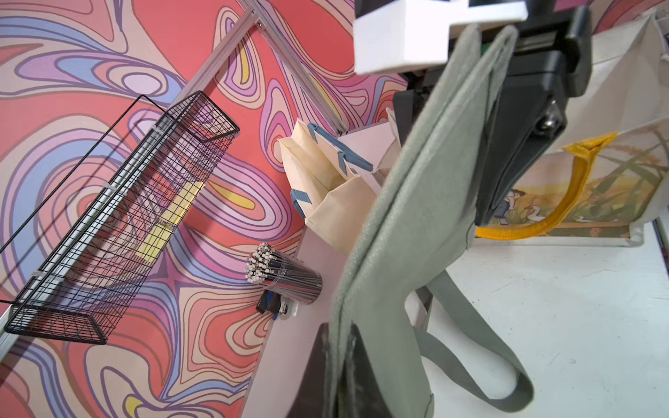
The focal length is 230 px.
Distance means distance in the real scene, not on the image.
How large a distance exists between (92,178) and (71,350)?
279mm

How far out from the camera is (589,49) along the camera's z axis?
0.410ft

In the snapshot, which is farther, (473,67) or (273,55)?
(273,55)

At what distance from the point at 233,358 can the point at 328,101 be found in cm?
82.4

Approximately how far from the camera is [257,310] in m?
0.65

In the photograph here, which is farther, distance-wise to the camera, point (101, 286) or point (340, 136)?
point (340, 136)

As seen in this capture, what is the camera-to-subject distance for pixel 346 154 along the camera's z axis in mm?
428

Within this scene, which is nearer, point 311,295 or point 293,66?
point 311,295

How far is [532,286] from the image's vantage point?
37.4 cm

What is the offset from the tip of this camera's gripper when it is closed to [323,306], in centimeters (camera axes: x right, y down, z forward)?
(-3.2, 18.3, 48.6)

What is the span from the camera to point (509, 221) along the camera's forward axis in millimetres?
391

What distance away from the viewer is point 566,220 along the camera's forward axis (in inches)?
13.97

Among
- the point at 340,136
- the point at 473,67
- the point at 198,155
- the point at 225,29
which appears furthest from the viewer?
the point at 340,136

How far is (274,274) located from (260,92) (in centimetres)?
51.4

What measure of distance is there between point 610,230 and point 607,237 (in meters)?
0.01

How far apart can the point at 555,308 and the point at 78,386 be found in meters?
0.78

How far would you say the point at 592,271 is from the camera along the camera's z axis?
1.129 feet

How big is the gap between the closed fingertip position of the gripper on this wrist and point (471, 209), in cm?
11.6

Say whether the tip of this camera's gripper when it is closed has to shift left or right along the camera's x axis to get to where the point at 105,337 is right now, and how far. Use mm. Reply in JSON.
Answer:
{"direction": "left", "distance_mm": 299}

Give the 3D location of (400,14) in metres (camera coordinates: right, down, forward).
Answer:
(0.024, -0.065, 0.085)

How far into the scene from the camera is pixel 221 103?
61.7 centimetres

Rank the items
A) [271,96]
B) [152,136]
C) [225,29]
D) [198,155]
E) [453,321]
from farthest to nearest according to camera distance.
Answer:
1. [271,96]
2. [225,29]
3. [198,155]
4. [152,136]
5. [453,321]

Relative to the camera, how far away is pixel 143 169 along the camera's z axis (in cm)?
44.9

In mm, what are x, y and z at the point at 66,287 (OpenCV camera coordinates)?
(-455, 129, 394)

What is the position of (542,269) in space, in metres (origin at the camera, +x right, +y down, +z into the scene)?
(0.334, 0.097, 0.378)

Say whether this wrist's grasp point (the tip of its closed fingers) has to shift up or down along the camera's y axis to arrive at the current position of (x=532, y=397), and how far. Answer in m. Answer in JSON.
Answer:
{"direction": "down", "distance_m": 0.194}

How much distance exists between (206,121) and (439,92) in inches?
24.42
